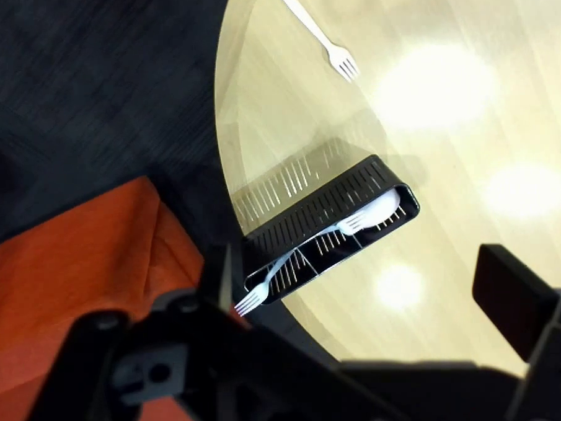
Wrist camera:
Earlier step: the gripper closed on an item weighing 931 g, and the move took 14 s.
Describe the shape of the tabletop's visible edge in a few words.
Curved, like part of a circle.
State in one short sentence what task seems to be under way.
The robot seems to be gathering plastic utensils into a holder.
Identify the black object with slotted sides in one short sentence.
It is a long, narrow basket holding white plastic utensils.
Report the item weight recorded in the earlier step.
931 g
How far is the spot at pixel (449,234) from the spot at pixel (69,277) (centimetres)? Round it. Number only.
66
